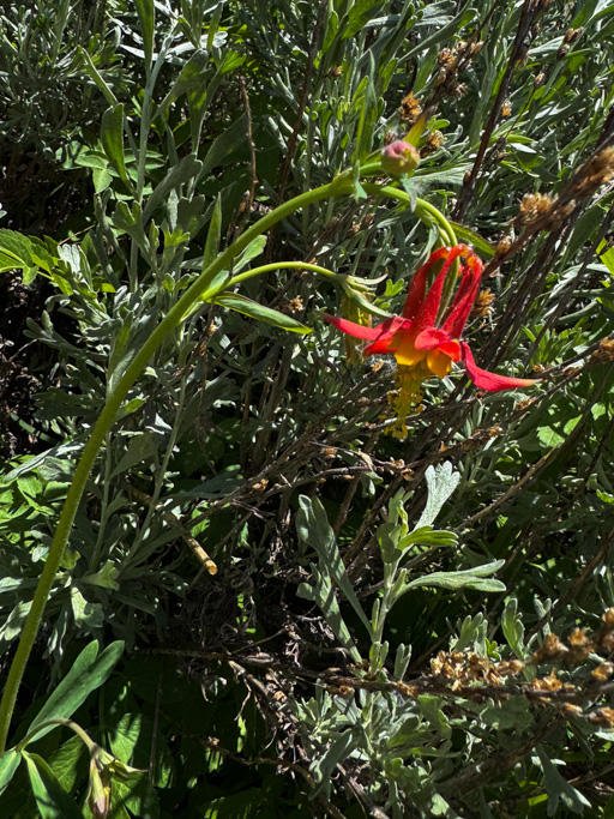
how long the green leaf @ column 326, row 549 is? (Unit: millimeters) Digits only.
38
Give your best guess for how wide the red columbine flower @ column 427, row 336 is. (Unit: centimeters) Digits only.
4.4
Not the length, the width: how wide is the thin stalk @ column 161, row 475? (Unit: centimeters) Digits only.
0.2
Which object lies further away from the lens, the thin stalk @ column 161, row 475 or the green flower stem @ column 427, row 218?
thin stalk
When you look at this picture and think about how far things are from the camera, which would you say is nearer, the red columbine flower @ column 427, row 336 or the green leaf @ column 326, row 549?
red columbine flower
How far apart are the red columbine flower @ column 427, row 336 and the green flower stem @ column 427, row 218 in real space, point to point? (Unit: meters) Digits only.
0.023
